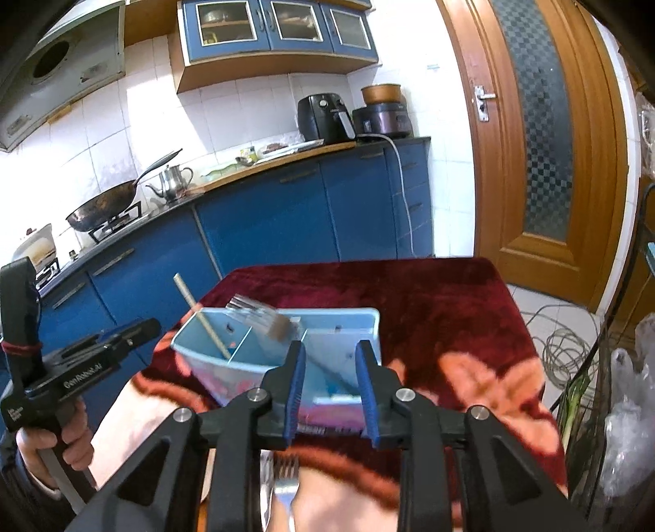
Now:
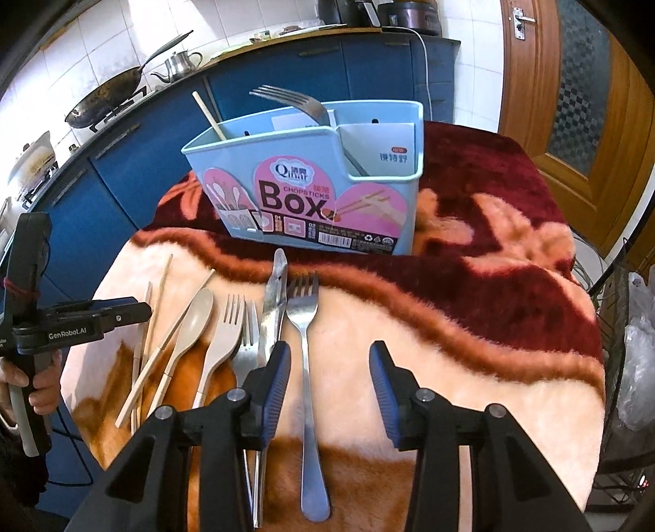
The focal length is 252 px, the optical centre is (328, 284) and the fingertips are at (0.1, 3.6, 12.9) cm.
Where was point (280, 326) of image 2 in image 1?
[270, 503]
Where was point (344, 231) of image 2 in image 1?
[317, 426]
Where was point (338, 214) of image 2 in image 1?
[310, 417]
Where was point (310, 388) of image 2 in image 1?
out of view
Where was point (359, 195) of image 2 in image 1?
[325, 409]
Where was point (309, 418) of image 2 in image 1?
out of view
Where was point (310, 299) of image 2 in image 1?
[292, 479]
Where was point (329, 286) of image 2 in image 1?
[308, 467]
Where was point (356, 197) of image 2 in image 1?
[323, 410]
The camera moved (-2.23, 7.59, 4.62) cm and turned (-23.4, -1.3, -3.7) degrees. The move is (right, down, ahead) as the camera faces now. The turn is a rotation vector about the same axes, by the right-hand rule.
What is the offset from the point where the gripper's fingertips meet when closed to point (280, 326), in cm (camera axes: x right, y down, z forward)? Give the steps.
In image 1: (270, 503)
Lens distortion: too large to triangulate
Depth ≈ 16.8 cm
Right of the camera = (x - centre x) · depth / focal length = (280 - 328) · 16.8 / 252 = -3.2 cm
Down from the camera = (y - centre y) · depth / focal length = (326 - 284) · 16.8 / 252 = 2.8 cm
From the fingertips = (right, down, depth) - fingertips = (-3.2, 2.8, 16.8) - (0.1, 3.6, 12.9) = (-3.3, -0.8, 3.9) cm
Between the fingers? no
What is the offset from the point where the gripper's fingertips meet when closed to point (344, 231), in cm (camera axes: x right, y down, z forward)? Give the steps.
In image 1: (317, 426)
Lens distortion: too large to triangulate
Depth ≈ 18.7 cm
Right of the camera = (x - centre x) · depth / focal length = (344 - 328) · 18.7 / 252 = 1.2 cm
Down from the camera = (y - centre y) · depth / focal length = (231 - 284) · 18.7 / 252 = -3.9 cm
From the fingertips = (right, down, depth) - fingertips = (1.2, -3.9, 18.7) - (0.1, 3.6, 12.9) = (1.1, -7.5, 5.8) cm
Between the fingers? no
